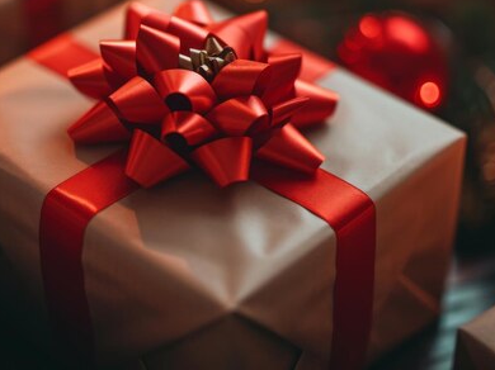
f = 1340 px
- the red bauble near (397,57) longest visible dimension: 5.8 cm.
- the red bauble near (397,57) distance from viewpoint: 69.2 cm.
